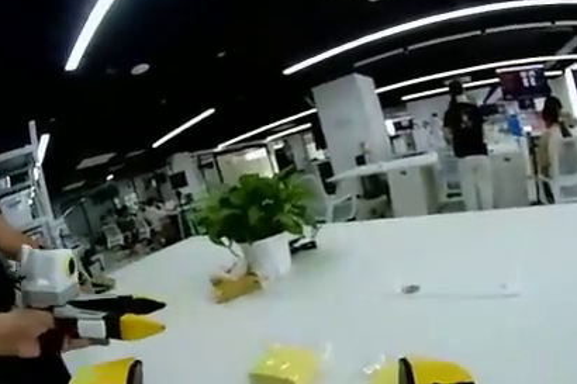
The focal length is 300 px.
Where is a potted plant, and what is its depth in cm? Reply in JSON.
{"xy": [255, 215], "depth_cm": 78.9}
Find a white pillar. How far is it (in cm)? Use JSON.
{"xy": [351, 117], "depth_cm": 532.6}
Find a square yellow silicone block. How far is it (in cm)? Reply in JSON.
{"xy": [283, 374], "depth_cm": 39.7}
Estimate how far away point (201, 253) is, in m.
1.493
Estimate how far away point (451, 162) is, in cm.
257.8
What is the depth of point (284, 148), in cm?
569.5
